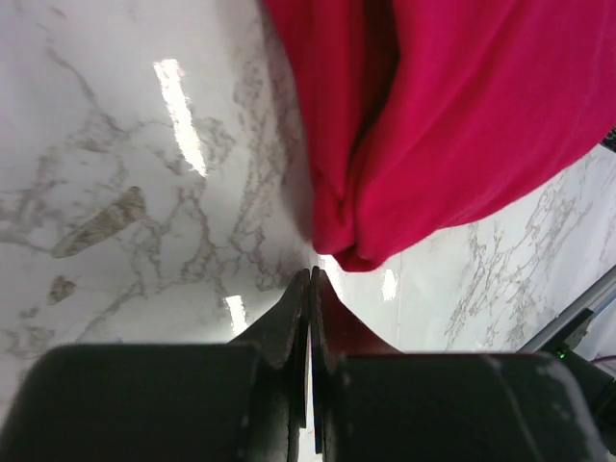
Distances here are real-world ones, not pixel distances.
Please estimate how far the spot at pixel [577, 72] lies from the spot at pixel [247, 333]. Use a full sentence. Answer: The actual distance between the spot at pixel [577, 72] and the spot at pixel [247, 333] is close to 140 mm.
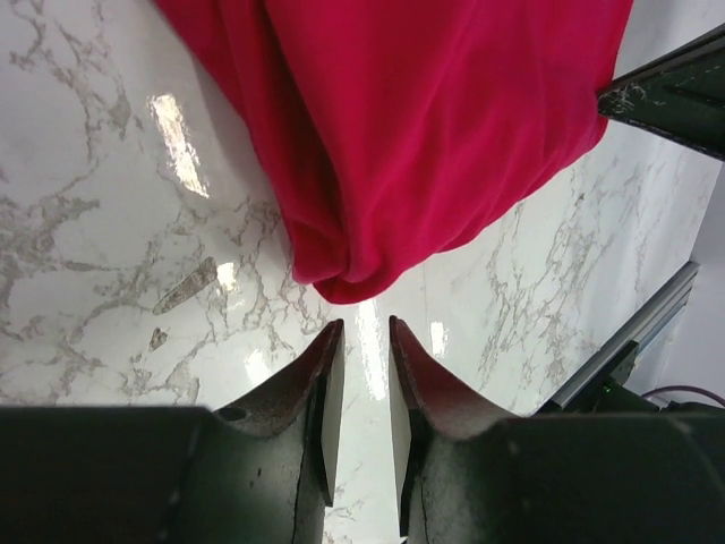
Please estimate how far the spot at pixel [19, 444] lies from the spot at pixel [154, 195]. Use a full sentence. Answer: The actual distance between the spot at pixel [19, 444] and the spot at pixel [154, 195] is close to 118 mm.
